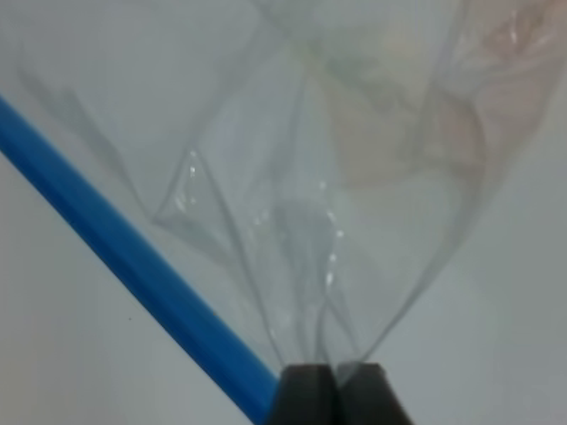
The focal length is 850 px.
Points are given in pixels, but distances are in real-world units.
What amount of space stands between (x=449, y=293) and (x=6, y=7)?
10.63 inches

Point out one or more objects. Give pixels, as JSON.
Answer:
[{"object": "blue strip", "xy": [64, 195]}, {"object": "clear film", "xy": [319, 188]}]

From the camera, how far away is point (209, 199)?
32.6 cm

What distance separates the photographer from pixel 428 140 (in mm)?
257

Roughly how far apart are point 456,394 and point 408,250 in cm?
4.5

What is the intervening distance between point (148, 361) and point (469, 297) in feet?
0.48

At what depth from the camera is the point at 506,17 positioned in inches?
9.35

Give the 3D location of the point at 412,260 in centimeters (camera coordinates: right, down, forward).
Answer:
(4.0, 1.5, 26.3)

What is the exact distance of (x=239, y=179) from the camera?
1.037 ft

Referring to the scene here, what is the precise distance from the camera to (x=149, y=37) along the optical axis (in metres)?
0.35

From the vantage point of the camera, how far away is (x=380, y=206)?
0.27 meters

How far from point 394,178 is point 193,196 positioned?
94 mm

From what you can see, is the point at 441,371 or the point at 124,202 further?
the point at 124,202

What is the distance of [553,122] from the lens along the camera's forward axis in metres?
0.23

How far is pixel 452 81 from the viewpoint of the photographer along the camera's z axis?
250 millimetres

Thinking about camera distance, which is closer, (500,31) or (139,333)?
(500,31)

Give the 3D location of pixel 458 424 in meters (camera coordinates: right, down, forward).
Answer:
(0.051, 0.062, 0.251)
